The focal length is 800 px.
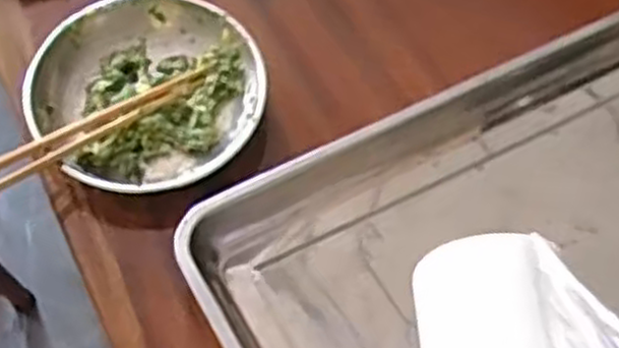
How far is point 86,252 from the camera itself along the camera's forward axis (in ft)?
1.995

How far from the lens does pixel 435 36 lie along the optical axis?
2.486ft

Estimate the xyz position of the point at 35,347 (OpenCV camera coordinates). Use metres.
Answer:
(-0.436, 0.274, 1.214)

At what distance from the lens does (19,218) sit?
1325mm

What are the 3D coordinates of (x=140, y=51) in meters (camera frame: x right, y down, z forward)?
(-0.149, -0.107, 0.698)

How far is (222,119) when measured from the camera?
67.1cm

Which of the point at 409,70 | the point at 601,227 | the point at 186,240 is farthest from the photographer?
the point at 409,70

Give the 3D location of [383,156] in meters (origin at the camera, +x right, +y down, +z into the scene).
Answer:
(0.058, -0.013, 0.652)

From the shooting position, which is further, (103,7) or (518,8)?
(518,8)

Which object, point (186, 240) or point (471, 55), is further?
point (471, 55)

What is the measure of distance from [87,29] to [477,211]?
0.361 m

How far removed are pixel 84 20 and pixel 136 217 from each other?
186 mm

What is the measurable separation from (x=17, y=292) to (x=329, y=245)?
2.513ft

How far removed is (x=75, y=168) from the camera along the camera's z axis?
2.044 ft

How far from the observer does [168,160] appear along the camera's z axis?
66.1 cm

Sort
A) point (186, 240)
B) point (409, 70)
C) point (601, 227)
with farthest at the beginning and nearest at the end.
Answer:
point (409, 70) → point (601, 227) → point (186, 240)

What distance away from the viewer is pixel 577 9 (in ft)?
2.587

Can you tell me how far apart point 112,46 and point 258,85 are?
0.448 feet

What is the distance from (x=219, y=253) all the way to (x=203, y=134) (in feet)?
0.383

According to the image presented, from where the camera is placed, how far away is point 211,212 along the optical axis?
23.19 inches

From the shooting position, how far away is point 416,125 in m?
0.656

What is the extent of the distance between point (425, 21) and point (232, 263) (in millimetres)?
308
